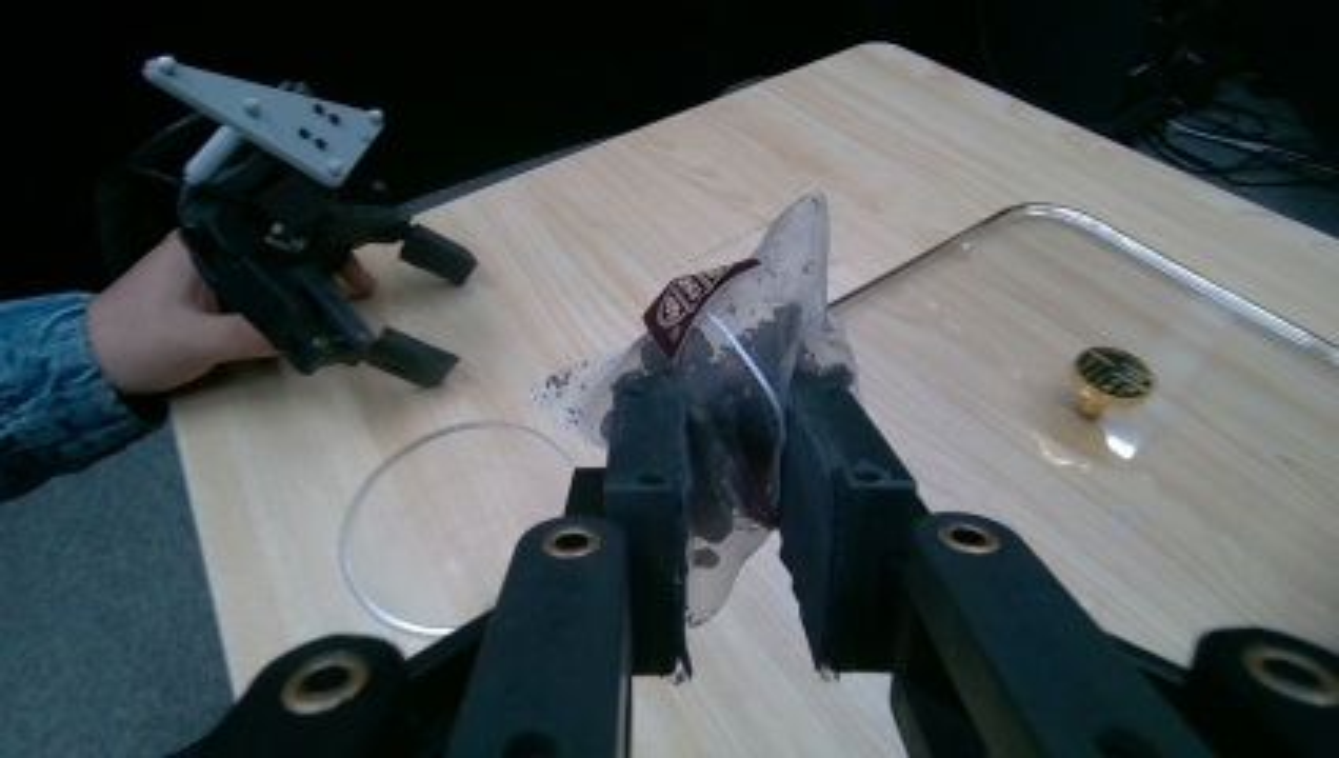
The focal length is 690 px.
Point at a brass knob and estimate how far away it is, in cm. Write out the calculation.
Pixel: (1116, 377)
Endpoints: (1079, 386), (1150, 370)
Size in the image = sqrt((1150 - 1079)^2 + (386 - 370)^2) = 73 px
Real size: about 3.4 cm
Depth = focal length * real size / size in the image = 690 * 3.4 / 73 = 32.1 cm
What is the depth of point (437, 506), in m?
0.312
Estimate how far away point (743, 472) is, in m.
0.102
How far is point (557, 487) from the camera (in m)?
0.315
